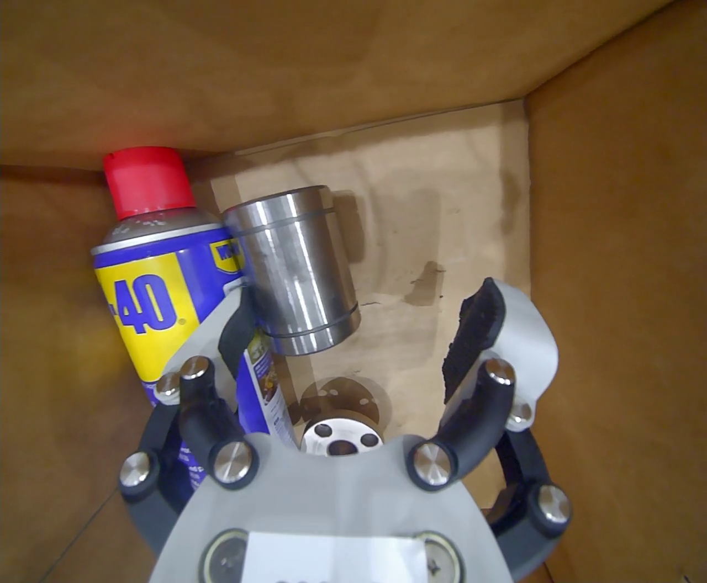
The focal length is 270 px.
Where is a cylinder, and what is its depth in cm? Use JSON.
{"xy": [295, 266], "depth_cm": 11.1}
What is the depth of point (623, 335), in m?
0.09
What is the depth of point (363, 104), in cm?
10.7
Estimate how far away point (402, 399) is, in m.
0.18
